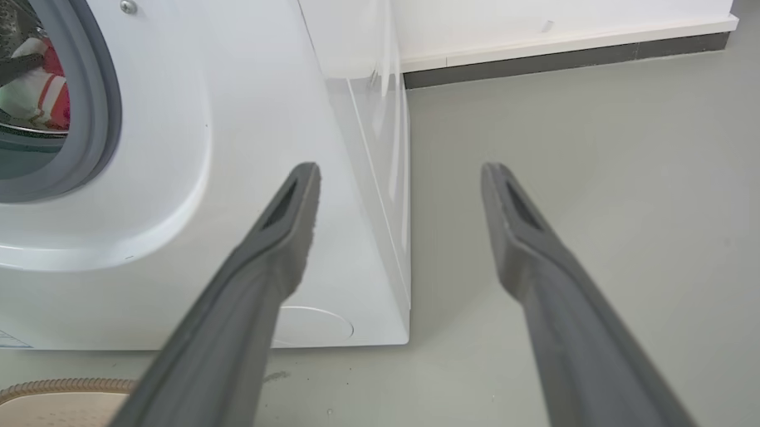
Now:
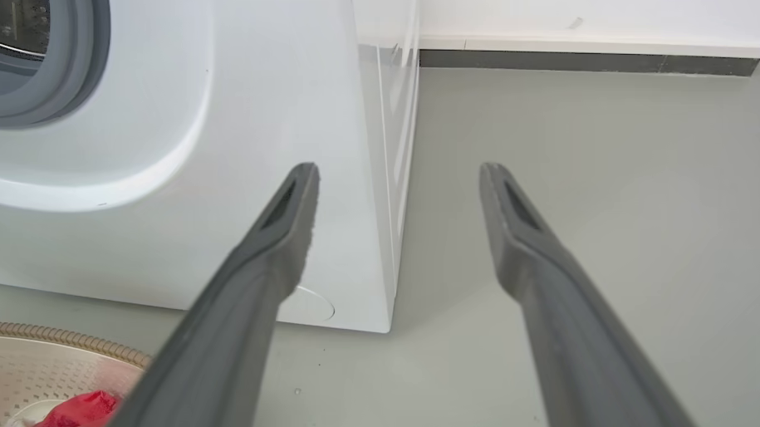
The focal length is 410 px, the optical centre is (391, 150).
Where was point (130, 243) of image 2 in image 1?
[158, 291]
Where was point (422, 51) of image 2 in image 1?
[406, 75]
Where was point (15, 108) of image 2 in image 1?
[44, 182]
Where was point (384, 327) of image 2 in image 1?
[402, 339]
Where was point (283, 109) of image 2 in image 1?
[275, 149]
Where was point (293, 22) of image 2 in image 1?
[271, 77]
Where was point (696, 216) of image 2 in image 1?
[688, 191]
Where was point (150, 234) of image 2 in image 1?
[175, 279]
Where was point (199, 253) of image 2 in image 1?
hidden
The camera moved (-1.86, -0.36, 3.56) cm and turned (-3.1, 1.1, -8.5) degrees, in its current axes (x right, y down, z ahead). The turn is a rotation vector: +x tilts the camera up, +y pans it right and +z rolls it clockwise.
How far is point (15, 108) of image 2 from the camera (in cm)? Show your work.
Match in image 1: (44, 182)
Lens distortion: too large to triangulate
Estimated depth ≈ 29.3 cm
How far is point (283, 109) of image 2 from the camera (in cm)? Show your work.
Match in image 1: (275, 149)
Lens distortion: small
Corrected for the turn = (275, 149) rotated by (3.1, -1.1, 8.5) degrees = (269, 109)
Shift in x = 269 − 283 = -14 px
Pixels from centre = 269 − 391 = -122 px
Depth = (focal length × move right − pixels from centre × move ahead) ÷ shift = (410 × (-1.86) − (-122) × 3.56) ÷ (-14) = (-762.6 − (-434.32)) ÷ (-14) = -328.28 ÷ (-14) = 23.4 cm
